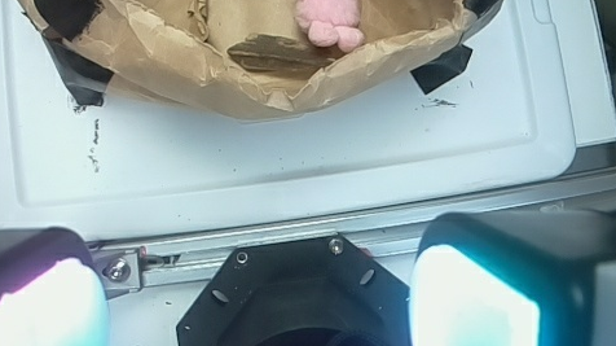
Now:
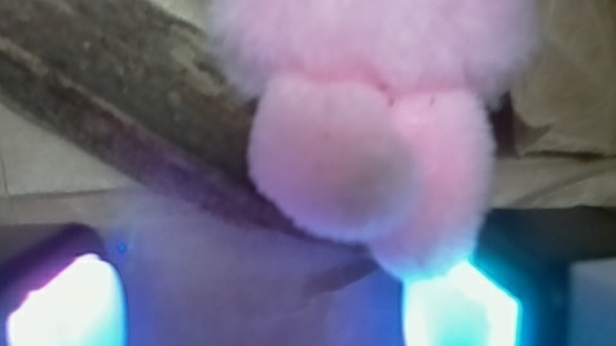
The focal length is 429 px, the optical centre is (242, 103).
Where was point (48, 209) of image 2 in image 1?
[256, 76]
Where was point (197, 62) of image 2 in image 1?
[288, 39]
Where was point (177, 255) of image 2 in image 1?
[287, 85]
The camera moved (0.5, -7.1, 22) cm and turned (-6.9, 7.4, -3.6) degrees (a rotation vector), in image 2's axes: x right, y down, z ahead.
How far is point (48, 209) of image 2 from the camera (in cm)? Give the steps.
Match in image 1: (256, 76)
Lens distortion: small
With the camera's turn undone = (256, 76) rotated by (6.9, -7.4, 3.6) degrees = (204, 22)
Shift in y = 22 - 209 = -187 px
Pixels from centre = 22 - 103 = -81 px
Depth = (focal length · move down - pixels from centre · move ahead) / shift = (429 · (-7.1) - (-81) · 22) / (-187) = (-3045.9 - (-1782)) / (-187) = -1263.9 / (-187) = 6.8 cm
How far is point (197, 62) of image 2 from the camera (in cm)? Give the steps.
Match in image 1: (288, 39)
Lens distortion: small
With the camera's turn undone = (288, 39) rotated by (6.9, -7.4, 3.6) degrees = (238, -13)
Shift in y = -13 - 62 = -75 px
Pixels from centre = -13 - 103 = -116 px
Depth = (focal length · move down - pixels from centre · move ahead) / shift = (429 · (-7.1) - (-116) · 22) / (-75) = (-3045.9 - (-2552)) / (-75) = -493.9 / (-75) = 6.6 cm
